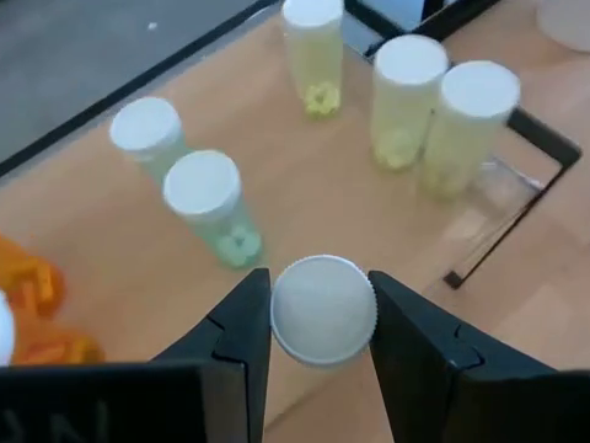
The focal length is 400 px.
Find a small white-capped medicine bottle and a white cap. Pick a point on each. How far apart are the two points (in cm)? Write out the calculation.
Small white-capped medicine bottle: at (145, 129), depth ≈ 15.9 cm
White cap: at (323, 303), depth ≈ 9.8 cm
Offset across the image ≈ 8.7 cm
Depth offset = 15.9 - 9.8 = 6.1 cm
Total distance = √(offset across the image² + depth offset²) = √(8.7² + 6.1²) = 10.6 cm
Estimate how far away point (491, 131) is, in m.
0.149
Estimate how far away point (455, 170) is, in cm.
17.8
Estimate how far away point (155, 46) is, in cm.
183.5
